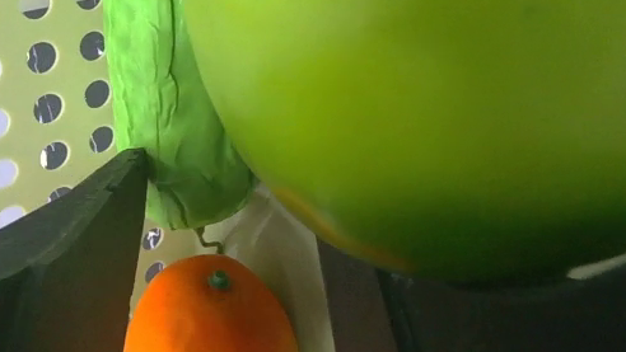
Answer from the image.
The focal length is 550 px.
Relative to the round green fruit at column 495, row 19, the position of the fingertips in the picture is lower.
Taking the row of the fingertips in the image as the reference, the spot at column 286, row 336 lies below it.
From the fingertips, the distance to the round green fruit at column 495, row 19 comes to 9.7 centimetres.
